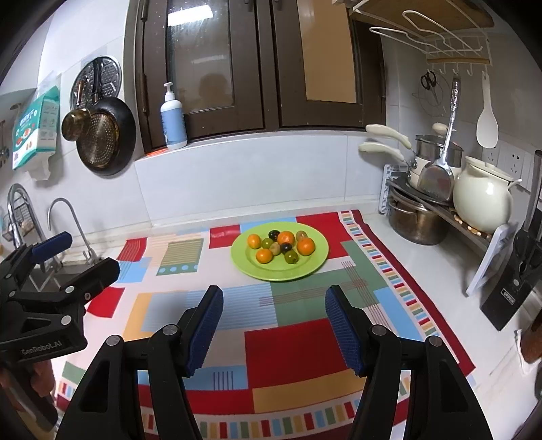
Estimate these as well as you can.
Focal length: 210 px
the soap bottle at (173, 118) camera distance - 41.1 centimetres
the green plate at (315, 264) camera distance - 39.9 centimetres
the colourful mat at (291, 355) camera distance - 25.8 centimetres
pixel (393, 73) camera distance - 40.5 centimetres
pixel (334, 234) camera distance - 51.2 centimetres
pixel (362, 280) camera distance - 37.2 centimetres
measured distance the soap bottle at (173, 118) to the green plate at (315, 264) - 47.0 centimetres
